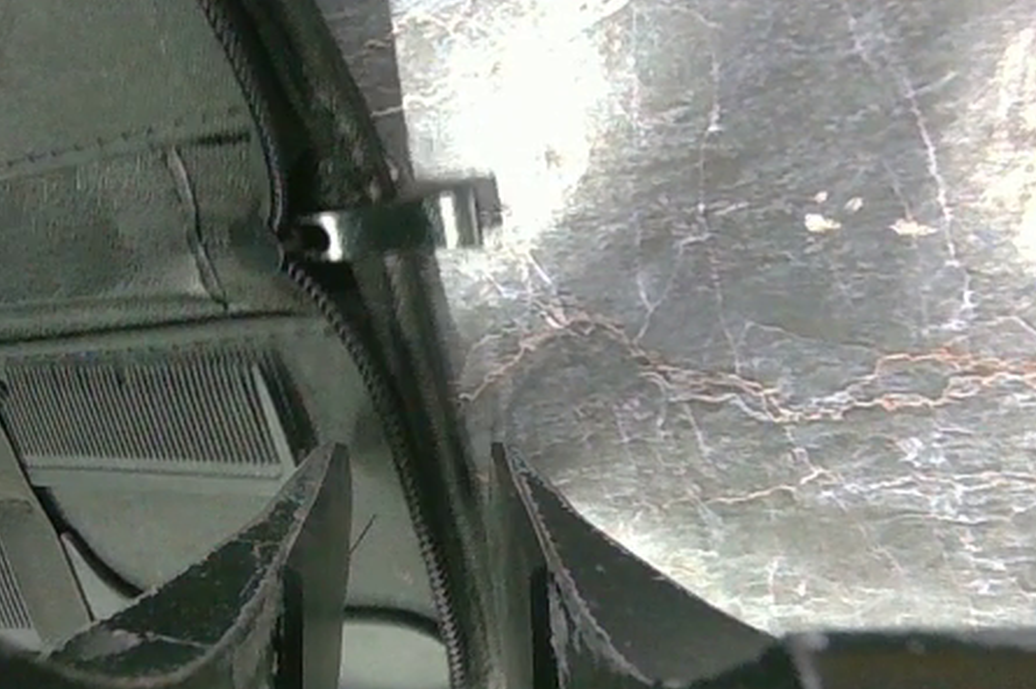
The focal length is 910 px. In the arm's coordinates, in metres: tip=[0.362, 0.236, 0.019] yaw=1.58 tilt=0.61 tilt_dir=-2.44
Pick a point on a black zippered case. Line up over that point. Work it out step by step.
Black zippered case: at (31, 122)
Where the gripper would land: (421, 466)
Gap right in the image ~ -0.074 m
Gap up in the image ~ 0.052 m
Image right, in the arm's axes = (cos(yaw), sin(yaw)) = (cos(1.58), sin(1.58)) = (-0.009, 1.000)
Image up, in the arm's axes = (-sin(yaw), cos(yaw)) = (-1.000, -0.009)
Move = gap right * image right + gap up * image up = -0.074 * (-0.009, 1.000) + 0.052 * (-1.000, -0.009) = (-0.051, -0.074) m
Target = tip + move = (0.362, 0.236) + (-0.051, -0.074) = (0.311, 0.162) m
Length of the move = sqrt((-0.051)**2 + (-0.074)**2) = 0.090 m
Lined up to begin with (within 0.02 m)? 0.090 >= 0.02, so no
